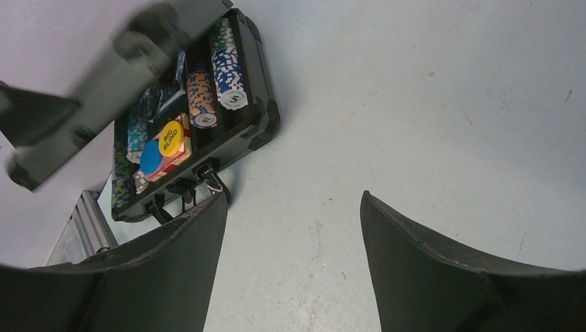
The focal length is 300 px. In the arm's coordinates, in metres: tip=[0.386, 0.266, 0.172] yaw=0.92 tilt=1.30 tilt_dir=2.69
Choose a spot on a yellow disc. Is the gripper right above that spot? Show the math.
Yellow disc: at (171, 138)
Spot straight below the gripper: (395, 232)
Offset right in the picture ≈ -0.265 m
Offset up in the picture ≈ 0.137 m
Picture right, in the arm's axes = (cos(yaw), sin(yaw)) = (cos(0.92), sin(0.92)) = (0.606, 0.796)
Picture up, in the arm's axes = (-sin(yaw), cos(yaw)) = (-0.796, 0.606)
Move = offset right × picture right + offset up × picture up = -0.265 × (0.606, 0.796) + 0.137 × (-0.796, 0.606) = (-0.270, -0.128) m
New position = tip + move = (0.386, 0.266) + (-0.270, -0.128) = (0.116, 0.138) m
Length of the move = √((-0.270)² + (-0.128)²) = 0.299 m
Lined up (within 0.02 m)? 0.299 ≥ 0.02, so no
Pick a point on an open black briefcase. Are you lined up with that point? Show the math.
Open black briefcase: at (259, 114)
Spot straight below the gripper: (395, 232)
Offset right in the picture ≈ -0.125 m
Offset up in the picture ≈ 0.139 m
Picture right, in the arm's axes = (cos(yaw), sin(yaw)) = (cos(0.92), sin(0.92)) = (0.606, 0.796)
Picture up, in the arm's axes = (-sin(yaw), cos(yaw)) = (-0.796, 0.606)
Move = offset right × picture right + offset up × picture up = -0.125 × (0.606, 0.796) + 0.139 × (-0.796, 0.606) = (-0.186, -0.015) m
New position = tip + move = (0.386, 0.266) + (-0.186, -0.015) = (0.200, 0.251) m
Length of the move = √((-0.186)² + (-0.015)²) = 0.187 m
Lined up (within 0.02 m)? 0.187 ≥ 0.02, so no
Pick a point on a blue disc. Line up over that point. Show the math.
Blue disc: at (150, 155)
Spot straight below the gripper: (395, 232)
Offset right in the picture ≈ -0.316 m
Offset up in the picture ≈ 0.125 m
Picture right, in the arm's axes = (cos(yaw), sin(yaw)) = (cos(0.92), sin(0.92)) = (0.606, 0.796)
Picture up, in the arm's axes = (-sin(yaw), cos(yaw)) = (-0.796, 0.606)
Move = offset right × picture right + offset up × picture up = -0.316 × (0.606, 0.796) + 0.125 × (-0.796, 0.606) = (-0.291, -0.176) m
New position = tip + move = (0.386, 0.266) + (-0.291, -0.176) = (0.095, 0.090) m
Length of the move = √((-0.291)² + (-0.176)²) = 0.340 m
Lined up to begin with (within 0.02 m)? 0.340 ≥ 0.02, so no
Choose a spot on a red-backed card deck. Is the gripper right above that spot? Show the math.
Red-backed card deck: at (167, 161)
Spot straight below the gripper: (395, 232)
Offset right in the picture ≈ -0.278 m
Offset up in the picture ≈ 0.110 m
Picture right, in the arm's axes = (cos(yaw), sin(yaw)) = (cos(0.92), sin(0.92)) = (0.606, 0.796)
Picture up, in the arm's axes = (-sin(yaw), cos(yaw)) = (-0.796, 0.606)
Move = offset right × picture right + offset up × picture up = -0.278 × (0.606, 0.796) + 0.110 × (-0.796, 0.606) = (-0.256, -0.155) m
New position = tip + move = (0.386, 0.266) + (-0.256, -0.155) = (0.130, 0.111) m
Length of the move = √((-0.256)² + (-0.155)²) = 0.299 m
Lined up (within 0.02 m)? 0.299 ≥ 0.02, so no
